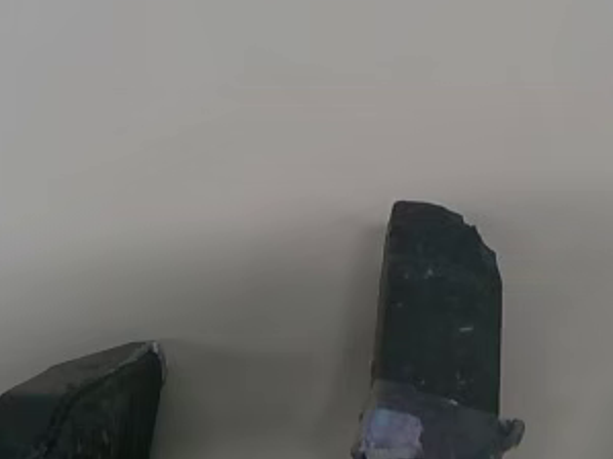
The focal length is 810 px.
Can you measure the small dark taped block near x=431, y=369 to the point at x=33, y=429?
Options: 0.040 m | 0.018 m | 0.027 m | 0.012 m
0.040 m
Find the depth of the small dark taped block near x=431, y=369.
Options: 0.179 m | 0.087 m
0.087 m
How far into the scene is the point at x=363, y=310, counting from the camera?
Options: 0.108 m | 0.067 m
0.108 m
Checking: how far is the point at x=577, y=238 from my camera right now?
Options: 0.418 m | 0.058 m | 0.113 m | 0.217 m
0.113 m
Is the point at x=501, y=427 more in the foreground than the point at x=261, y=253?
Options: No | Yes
Yes
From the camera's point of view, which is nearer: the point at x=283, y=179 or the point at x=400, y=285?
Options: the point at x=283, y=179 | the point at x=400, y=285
the point at x=400, y=285
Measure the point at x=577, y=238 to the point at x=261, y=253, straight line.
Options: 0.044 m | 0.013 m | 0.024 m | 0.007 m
0.044 m
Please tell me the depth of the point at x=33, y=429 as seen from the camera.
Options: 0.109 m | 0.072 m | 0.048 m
0.072 m
